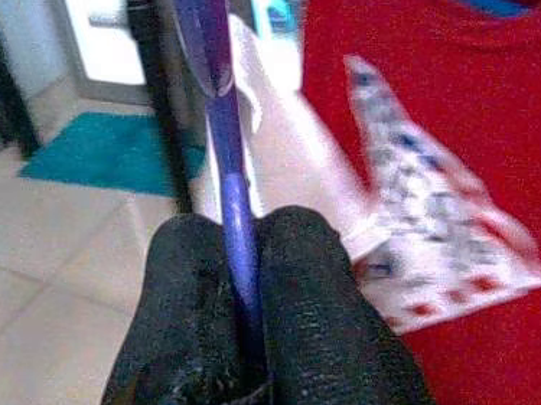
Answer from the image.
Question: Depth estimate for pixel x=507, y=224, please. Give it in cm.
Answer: 34.2 cm

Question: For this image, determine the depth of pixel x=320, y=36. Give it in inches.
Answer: 17.0 in

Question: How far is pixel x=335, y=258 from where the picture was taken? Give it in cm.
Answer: 8.6 cm

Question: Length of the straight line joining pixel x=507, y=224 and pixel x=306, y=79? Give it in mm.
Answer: 187 mm

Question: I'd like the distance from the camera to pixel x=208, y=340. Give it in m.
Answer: 0.066 m

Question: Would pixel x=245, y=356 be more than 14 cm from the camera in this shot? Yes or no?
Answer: No

